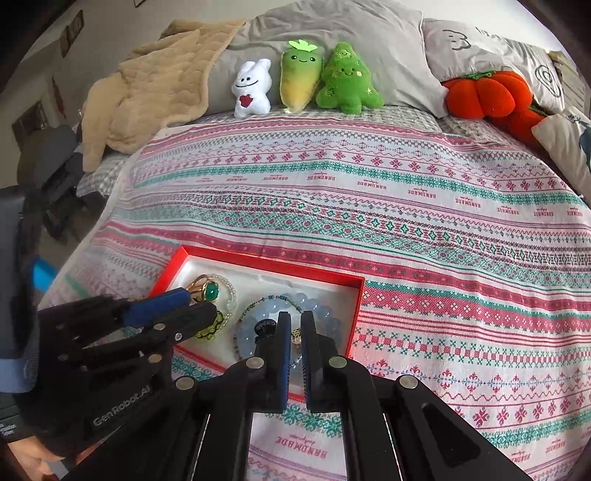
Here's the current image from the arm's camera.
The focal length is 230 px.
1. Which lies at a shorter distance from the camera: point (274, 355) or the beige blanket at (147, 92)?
point (274, 355)
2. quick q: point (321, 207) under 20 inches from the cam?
yes
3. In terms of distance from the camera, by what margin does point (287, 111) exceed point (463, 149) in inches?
approximately 8.6 inches
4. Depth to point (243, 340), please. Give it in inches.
approximately 6.1 inches
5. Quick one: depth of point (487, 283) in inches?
approximately 6.7 inches
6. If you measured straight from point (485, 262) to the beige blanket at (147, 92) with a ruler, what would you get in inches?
approximately 42.1 inches
